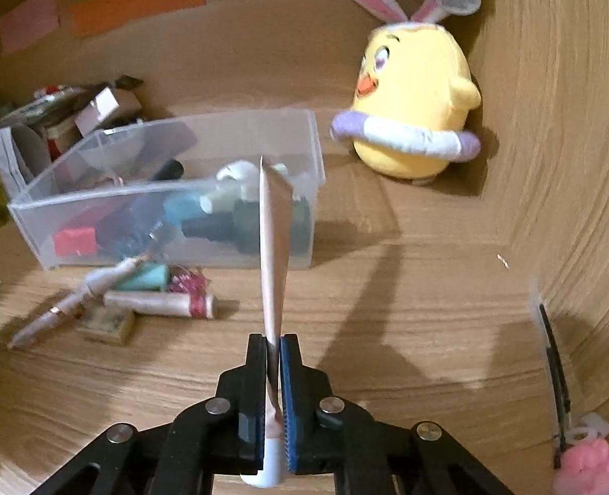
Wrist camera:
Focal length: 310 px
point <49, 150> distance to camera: 307 millimetres
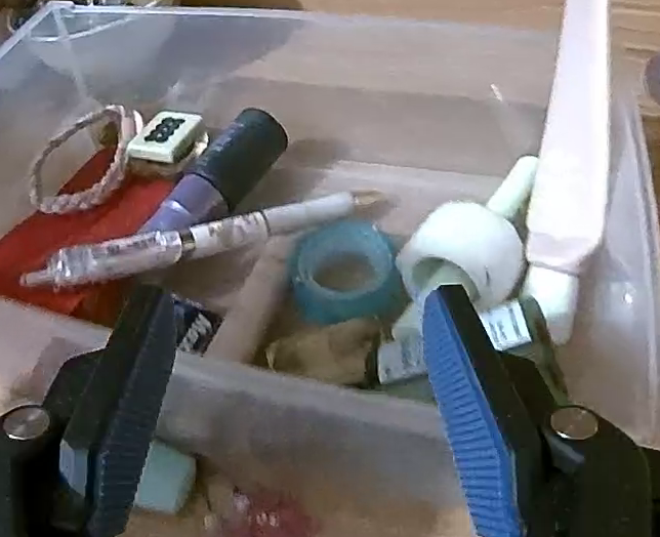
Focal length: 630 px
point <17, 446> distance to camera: 72 millimetres
